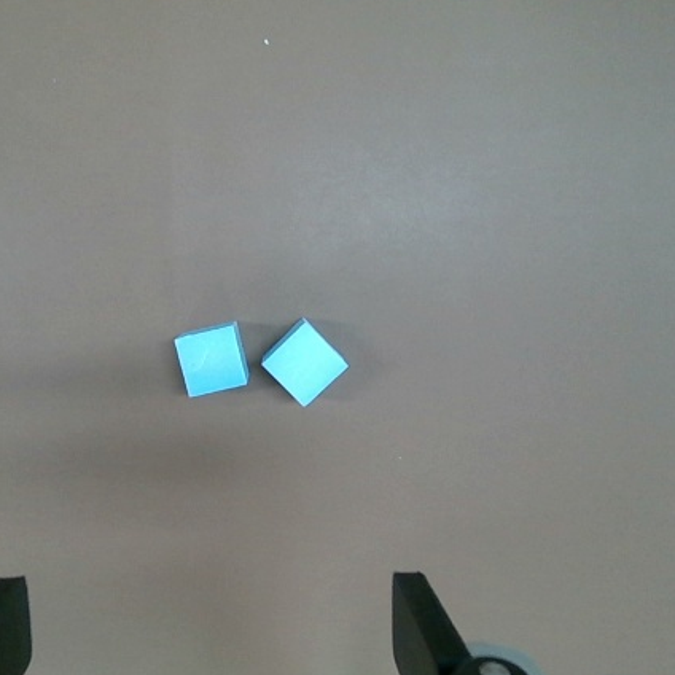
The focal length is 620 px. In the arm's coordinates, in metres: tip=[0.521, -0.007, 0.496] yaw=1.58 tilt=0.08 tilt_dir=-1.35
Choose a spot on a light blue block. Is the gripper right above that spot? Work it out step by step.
Light blue block: at (303, 362)
Going straight down, the gripper lands at: (273, 360)
Error right in the picture ≈ 0.029 m
Error up in the picture ≈ -0.002 m
Picture right, in the arm's axes = (cos(yaw), sin(yaw)) = (cos(1.58), sin(1.58)) = (-0.009, 1.000)
Picture up, in the arm's axes = (-sin(yaw), cos(yaw)) = (-1.000, -0.009)
Move = error right × picture right + error up × picture up = 0.029 × (-0.009, 1.000) + (-0.002) × (-1.000, -0.009) = (0.002, 0.029) m
Goal = tip + move = (0.521, -0.007) + (0.002, 0.029) = (0.523, 0.022) m
Distance to move = √(0.002² + 0.029²) = 0.029 m
Lined up (within 0.02 m)? 0.029 ≥ 0.02, so no
